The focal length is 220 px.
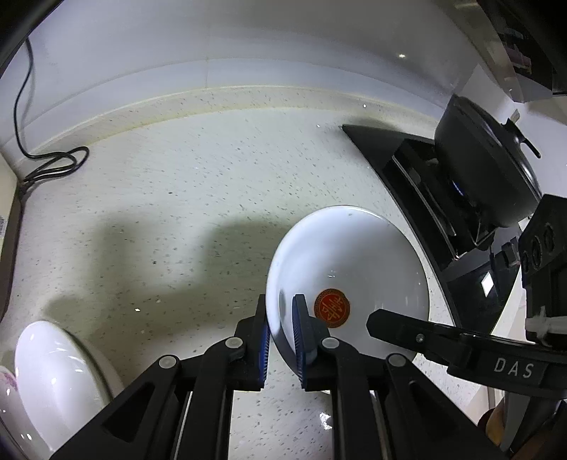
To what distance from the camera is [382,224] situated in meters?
0.123

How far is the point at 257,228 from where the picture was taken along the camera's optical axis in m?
0.206

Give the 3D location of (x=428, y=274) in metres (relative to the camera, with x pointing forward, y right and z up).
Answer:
(0.224, 0.183, -0.040)

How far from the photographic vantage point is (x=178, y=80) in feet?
0.717

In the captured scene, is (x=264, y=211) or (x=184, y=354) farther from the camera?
(x=264, y=211)

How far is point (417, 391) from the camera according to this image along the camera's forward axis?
4.8 centimetres

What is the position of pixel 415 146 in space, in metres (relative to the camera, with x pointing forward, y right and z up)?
(0.261, 0.205, 0.145)

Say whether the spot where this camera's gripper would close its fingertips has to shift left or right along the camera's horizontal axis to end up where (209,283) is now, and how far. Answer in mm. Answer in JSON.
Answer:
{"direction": "left", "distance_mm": 59}

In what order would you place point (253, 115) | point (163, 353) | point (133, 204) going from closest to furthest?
1. point (163, 353)
2. point (133, 204)
3. point (253, 115)

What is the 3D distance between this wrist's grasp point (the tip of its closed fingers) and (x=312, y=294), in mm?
26

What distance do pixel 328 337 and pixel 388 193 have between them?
0.833 feet

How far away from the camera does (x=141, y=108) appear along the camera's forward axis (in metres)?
0.223

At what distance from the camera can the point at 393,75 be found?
11.73 inches

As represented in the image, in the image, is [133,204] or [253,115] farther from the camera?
[253,115]

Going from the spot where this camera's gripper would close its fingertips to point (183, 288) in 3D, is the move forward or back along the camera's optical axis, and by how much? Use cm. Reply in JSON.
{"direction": "forward", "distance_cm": 3.6}

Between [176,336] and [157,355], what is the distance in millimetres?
24

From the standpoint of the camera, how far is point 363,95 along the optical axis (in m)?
0.337

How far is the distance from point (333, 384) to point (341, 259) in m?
0.092

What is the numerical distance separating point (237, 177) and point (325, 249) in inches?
5.54

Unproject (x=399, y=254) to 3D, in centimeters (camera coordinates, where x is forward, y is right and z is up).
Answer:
(12.5, 7.6, -0.8)

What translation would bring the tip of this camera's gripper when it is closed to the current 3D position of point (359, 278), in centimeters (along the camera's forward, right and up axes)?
(1.4, 5.5, 0.9)

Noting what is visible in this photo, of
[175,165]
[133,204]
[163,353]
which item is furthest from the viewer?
[175,165]

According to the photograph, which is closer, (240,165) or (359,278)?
(359,278)

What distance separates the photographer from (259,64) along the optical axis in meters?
0.242

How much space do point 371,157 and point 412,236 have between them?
133mm

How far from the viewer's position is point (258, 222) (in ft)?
0.684

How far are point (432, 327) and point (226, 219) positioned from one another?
0.186 m
